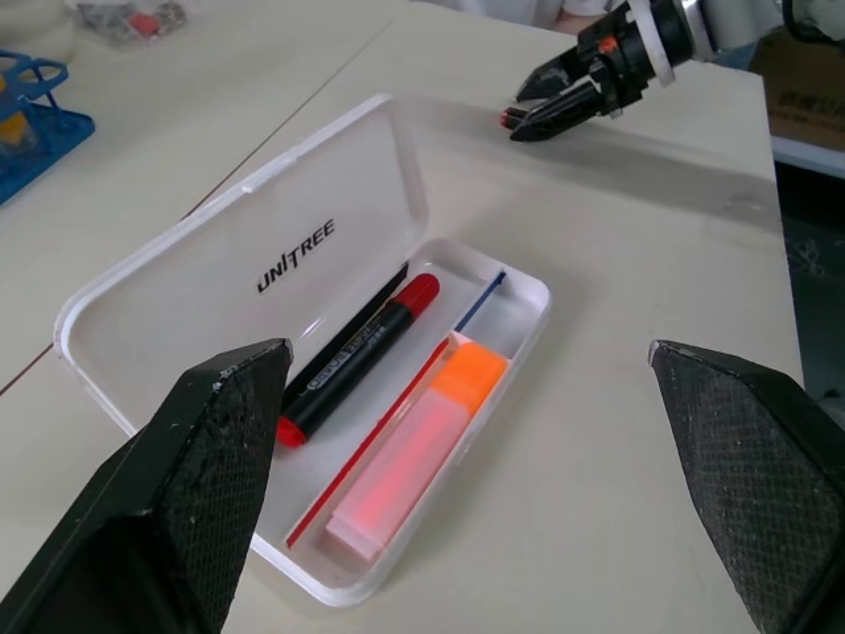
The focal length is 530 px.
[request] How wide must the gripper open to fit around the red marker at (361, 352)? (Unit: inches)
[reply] 0.7 in
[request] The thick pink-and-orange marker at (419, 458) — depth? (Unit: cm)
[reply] 23.5 cm
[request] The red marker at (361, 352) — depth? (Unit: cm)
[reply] 26.2 cm
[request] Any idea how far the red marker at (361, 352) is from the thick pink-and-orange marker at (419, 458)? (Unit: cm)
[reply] 6.1 cm
